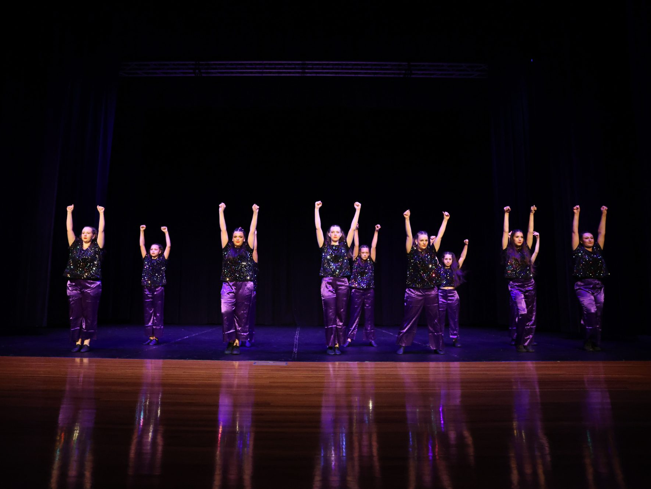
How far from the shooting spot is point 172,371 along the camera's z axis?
358 centimetres

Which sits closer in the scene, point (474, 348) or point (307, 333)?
point (474, 348)

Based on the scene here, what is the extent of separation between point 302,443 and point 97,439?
35.9 inches

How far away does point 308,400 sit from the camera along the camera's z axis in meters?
2.54

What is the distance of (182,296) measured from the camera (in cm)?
1006

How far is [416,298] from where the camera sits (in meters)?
5.24

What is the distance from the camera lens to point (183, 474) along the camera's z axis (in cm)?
140

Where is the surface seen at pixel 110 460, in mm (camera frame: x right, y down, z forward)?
(-828, 830, 1522)

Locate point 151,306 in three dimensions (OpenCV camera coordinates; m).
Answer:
(-2.81, 1.00, 6.41)

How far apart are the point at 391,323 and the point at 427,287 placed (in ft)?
16.9

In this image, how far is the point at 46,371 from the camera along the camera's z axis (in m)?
3.49

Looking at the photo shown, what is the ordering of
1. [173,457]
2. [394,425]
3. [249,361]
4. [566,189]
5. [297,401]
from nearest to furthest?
[173,457]
[394,425]
[297,401]
[249,361]
[566,189]

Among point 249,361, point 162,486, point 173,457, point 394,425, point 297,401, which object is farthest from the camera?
point 249,361

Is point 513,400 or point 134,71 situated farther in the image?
point 134,71

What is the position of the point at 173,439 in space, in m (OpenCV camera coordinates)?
(-0.68, 0.87, 1.77)

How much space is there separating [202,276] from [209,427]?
336 inches

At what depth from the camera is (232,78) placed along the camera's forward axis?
9400 mm

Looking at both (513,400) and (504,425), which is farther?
(513,400)

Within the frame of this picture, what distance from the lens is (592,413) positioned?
7.48 ft

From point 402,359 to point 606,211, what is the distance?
4.08 m

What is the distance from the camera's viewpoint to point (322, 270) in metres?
5.27

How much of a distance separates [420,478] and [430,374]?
228 cm

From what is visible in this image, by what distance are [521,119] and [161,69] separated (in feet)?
27.4
